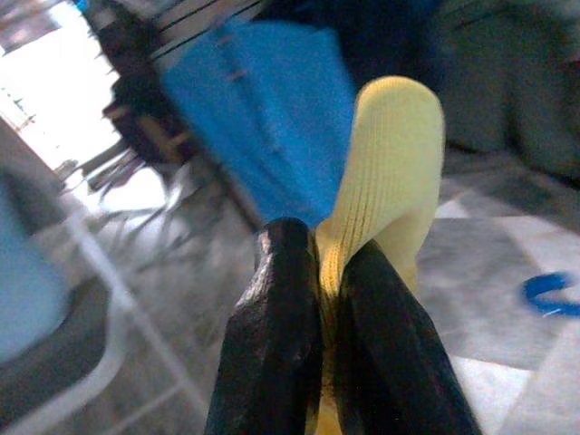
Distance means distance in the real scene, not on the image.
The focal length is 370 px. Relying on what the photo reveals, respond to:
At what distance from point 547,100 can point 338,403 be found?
109.6cm

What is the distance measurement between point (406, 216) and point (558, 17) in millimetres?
1004

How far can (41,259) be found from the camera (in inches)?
29.26

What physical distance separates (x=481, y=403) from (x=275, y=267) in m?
0.851

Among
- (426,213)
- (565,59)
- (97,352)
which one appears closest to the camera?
(426,213)

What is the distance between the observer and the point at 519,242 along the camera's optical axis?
95.4 centimetres

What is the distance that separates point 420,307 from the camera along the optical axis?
6.2cm

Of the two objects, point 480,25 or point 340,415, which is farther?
point 480,25

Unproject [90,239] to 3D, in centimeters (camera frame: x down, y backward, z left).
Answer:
(5.6, -84.3, 46.9)

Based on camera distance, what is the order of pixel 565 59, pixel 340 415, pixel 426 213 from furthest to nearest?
pixel 565 59 > pixel 426 213 > pixel 340 415

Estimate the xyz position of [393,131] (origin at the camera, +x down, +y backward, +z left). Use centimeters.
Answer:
(-1.7, -7.5, -2.0)

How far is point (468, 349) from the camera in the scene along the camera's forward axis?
0.820 m

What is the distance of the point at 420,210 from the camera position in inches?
3.48

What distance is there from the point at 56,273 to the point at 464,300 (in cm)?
92.6

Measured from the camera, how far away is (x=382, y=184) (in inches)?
2.93

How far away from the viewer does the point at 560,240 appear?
3.010 ft

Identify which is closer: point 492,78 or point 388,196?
point 388,196

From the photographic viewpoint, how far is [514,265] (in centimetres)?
91.7

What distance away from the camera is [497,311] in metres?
0.855

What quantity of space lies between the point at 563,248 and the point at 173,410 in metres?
1.066

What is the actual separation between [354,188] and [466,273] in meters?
0.989

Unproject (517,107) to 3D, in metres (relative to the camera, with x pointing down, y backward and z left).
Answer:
(-0.298, -1.007, -0.616)

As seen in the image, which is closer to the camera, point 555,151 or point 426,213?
point 426,213
